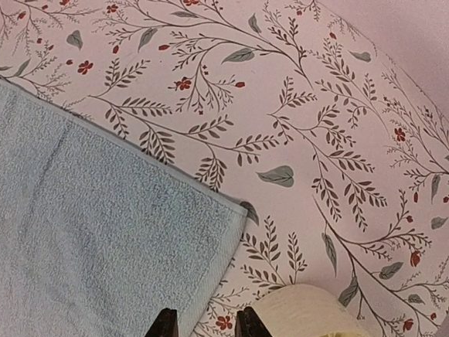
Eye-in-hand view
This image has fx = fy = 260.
How far must the arm move sideways so the gripper is aligned with the towel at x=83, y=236? Roughly is fine.
11 cm left
Tell me the along-axis distance from the gripper's tips to the towel. Roughly is fine.
11 cm
